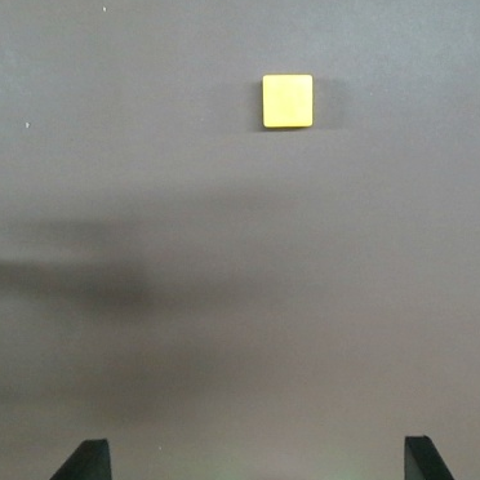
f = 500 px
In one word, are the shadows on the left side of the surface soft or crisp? Soft
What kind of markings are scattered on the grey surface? There are a few tiny pale specks on it.
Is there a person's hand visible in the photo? No, there is no hand in view.
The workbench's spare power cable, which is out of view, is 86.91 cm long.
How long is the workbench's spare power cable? 86.91 cm
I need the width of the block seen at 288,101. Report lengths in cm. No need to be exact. Roughly 5 centimetres.
